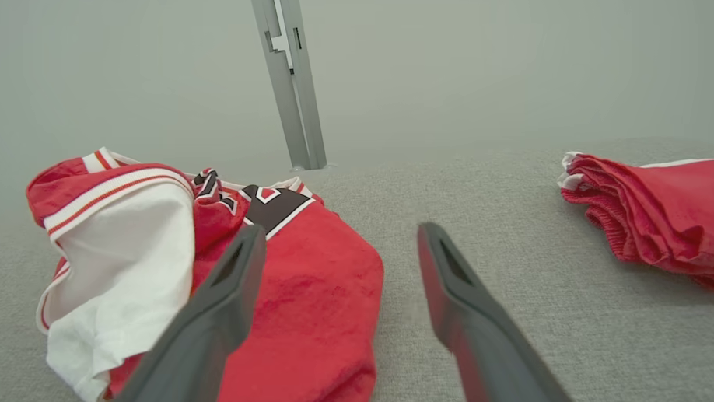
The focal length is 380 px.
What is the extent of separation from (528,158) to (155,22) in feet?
2.165

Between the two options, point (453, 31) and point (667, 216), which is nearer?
point (667, 216)

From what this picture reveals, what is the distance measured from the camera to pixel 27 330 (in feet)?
0.870

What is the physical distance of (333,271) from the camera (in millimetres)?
214

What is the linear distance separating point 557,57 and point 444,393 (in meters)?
0.655

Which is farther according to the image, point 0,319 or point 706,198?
point 0,319

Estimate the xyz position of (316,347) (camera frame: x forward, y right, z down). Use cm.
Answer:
(19.1, -2.0, 7.4)

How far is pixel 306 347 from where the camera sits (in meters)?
0.190

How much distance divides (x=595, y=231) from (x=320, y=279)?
220 millimetres

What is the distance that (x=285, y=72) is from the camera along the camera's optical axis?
2.320ft

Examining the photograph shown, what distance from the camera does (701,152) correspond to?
16.32 inches

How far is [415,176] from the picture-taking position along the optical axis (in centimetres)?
41.4

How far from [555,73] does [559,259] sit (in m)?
0.527

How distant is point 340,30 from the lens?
66.1cm

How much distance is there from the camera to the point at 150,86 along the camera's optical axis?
2.373 feet

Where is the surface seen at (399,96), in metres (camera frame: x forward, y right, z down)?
(0.715, 0.077, -0.191)

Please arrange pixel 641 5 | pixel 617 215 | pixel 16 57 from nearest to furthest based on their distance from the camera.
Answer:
pixel 617 215, pixel 641 5, pixel 16 57

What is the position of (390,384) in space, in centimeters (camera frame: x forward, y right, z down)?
(20.6, 1.8, 9.9)

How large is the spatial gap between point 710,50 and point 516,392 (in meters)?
0.866

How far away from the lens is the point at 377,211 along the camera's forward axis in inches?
13.95

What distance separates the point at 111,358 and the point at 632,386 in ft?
0.820

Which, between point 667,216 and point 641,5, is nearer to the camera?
point 667,216

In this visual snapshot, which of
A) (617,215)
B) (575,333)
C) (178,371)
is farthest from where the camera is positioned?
(617,215)
